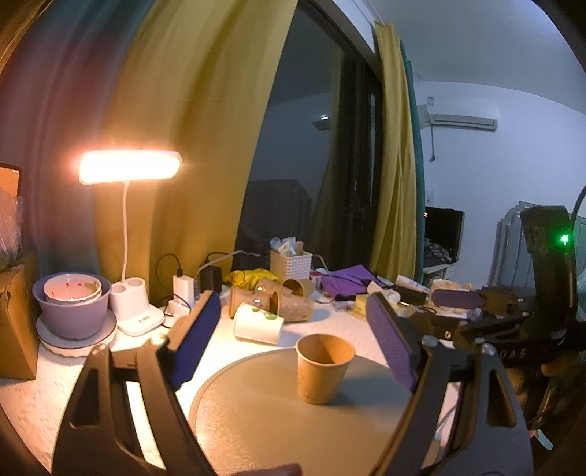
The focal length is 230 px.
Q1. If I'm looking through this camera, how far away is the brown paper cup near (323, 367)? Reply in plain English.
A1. The photo places the brown paper cup near (323, 367) at a depth of 21.3 centimetres.

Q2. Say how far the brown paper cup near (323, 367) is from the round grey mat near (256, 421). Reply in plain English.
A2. A string stretched from the brown paper cup near (323, 367) to the round grey mat near (256, 421) would measure 10.8 centimetres.

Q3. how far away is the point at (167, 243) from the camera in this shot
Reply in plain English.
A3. The point at (167, 243) has a depth from the camera of 44.5 centimetres.

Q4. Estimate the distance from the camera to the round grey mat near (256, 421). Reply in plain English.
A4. As far as I can tell, the round grey mat near (256, 421) is 19.5 centimetres from the camera.

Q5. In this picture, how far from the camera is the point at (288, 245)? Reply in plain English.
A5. In this image, the depth of the point at (288, 245) is roughly 65.0 centimetres.

